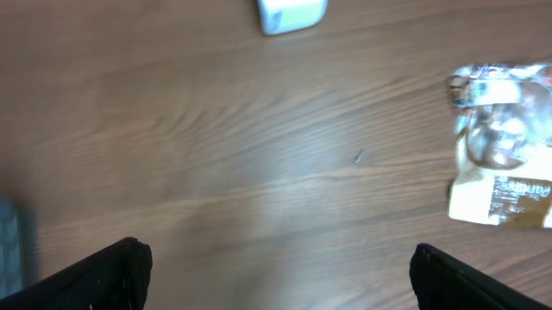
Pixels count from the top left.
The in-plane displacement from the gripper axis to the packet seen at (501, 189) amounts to 29.3 cm to the right and 12.7 cm down.
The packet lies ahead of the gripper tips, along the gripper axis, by 23.4 cm.
